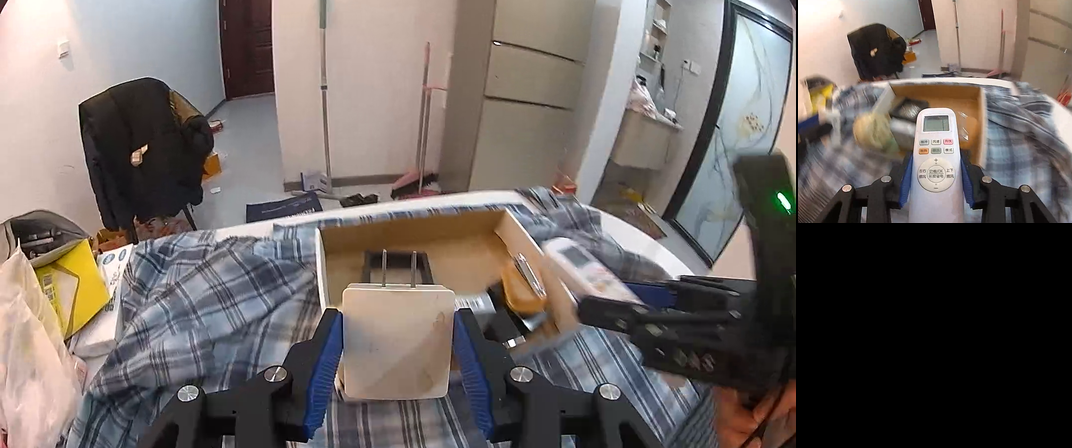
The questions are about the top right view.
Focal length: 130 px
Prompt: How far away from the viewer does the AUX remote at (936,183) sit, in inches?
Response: 3.6in.

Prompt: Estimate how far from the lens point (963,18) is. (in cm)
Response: 120.4cm.

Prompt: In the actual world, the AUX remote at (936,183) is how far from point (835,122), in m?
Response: 0.137m.

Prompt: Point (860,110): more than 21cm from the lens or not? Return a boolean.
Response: True

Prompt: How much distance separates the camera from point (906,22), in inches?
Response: 113.2in.

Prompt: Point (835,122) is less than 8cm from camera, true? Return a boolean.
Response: False

